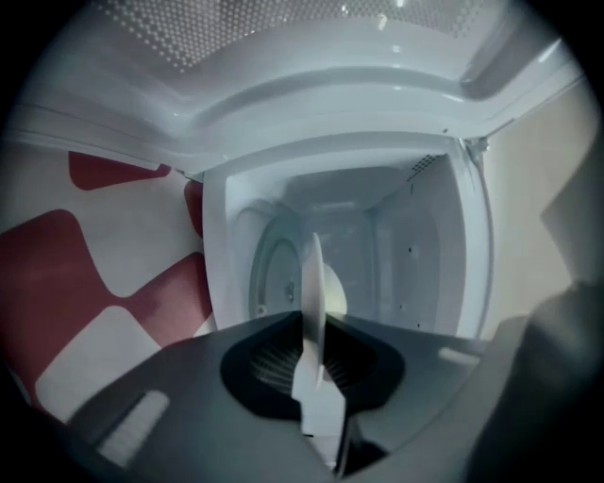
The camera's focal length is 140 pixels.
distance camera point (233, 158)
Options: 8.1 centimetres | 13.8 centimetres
8.1 centimetres

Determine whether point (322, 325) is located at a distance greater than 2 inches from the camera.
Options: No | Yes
Yes

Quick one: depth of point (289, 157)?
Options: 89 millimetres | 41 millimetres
89 millimetres

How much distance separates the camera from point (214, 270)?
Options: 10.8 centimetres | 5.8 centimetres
10.8 centimetres

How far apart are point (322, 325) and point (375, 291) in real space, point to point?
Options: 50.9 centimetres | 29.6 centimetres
29.6 centimetres

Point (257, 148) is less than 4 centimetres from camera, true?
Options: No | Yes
No

